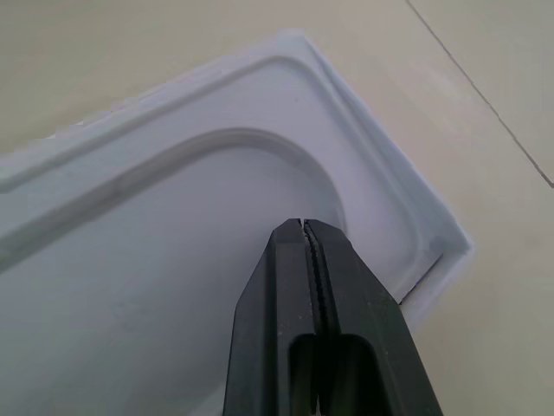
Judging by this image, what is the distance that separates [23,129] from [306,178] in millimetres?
83

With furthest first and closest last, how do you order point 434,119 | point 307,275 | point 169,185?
point 434,119 > point 169,185 > point 307,275

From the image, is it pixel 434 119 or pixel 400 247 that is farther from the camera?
pixel 434 119

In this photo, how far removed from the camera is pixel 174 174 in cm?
9.9

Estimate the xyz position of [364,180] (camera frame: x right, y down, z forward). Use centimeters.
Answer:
(3.1, -0.9, 11.5)

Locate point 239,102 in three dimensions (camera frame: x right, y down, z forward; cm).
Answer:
(-1.1, -3.5, 11.5)

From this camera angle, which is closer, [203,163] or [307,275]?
[307,275]

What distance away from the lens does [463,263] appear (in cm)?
12.3

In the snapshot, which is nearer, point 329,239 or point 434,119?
point 329,239

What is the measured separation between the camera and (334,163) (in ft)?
0.373

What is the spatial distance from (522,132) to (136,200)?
0.187m

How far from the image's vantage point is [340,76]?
0.130 metres

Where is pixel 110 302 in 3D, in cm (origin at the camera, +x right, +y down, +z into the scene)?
(-4.0, 2.4, 8.4)

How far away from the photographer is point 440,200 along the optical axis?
0.373 ft

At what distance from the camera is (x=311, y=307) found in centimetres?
6.1

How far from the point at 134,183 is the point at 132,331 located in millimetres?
39

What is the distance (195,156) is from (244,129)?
0.74 inches

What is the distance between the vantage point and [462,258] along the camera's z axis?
12.2 cm

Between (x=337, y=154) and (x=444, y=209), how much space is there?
0.131 feet

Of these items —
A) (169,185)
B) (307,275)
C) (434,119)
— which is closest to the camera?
(307,275)

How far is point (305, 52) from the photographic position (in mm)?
133

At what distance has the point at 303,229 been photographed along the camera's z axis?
8.8 centimetres

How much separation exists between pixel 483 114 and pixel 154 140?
0.158 m
